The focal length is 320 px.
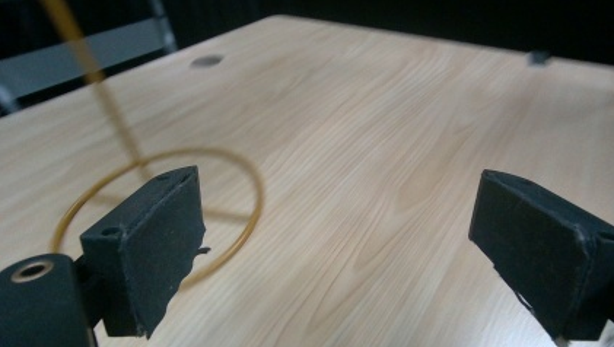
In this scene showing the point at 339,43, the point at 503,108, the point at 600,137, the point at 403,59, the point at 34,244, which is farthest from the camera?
the point at 339,43

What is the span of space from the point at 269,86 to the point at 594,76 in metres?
0.403

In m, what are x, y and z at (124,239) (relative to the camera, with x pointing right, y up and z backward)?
(-0.035, -0.013, -0.061)

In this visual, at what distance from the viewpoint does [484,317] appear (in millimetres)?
173

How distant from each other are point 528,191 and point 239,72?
443 mm

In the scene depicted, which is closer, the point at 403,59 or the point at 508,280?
the point at 508,280

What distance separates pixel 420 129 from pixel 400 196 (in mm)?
103

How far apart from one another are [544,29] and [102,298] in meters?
0.740

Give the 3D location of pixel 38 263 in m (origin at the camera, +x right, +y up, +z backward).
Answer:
(-0.052, -0.017, -0.061)

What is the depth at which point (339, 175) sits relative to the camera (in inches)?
10.79

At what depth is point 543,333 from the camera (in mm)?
164

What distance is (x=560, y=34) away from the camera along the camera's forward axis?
0.544 meters

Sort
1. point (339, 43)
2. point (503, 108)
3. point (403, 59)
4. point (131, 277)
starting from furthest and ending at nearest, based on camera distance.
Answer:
point (339, 43) → point (403, 59) → point (503, 108) → point (131, 277)

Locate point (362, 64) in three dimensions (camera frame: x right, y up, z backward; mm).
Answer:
(80, 157, -456)

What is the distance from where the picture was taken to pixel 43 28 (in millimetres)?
1503

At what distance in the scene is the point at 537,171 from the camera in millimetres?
260

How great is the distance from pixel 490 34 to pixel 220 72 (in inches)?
22.07

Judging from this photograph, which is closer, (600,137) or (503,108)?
(600,137)

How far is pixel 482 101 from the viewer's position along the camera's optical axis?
355 mm

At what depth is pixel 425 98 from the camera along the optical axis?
0.370 metres

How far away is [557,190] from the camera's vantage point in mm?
242

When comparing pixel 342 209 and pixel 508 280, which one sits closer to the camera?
pixel 508 280

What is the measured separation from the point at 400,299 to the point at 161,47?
1883 millimetres
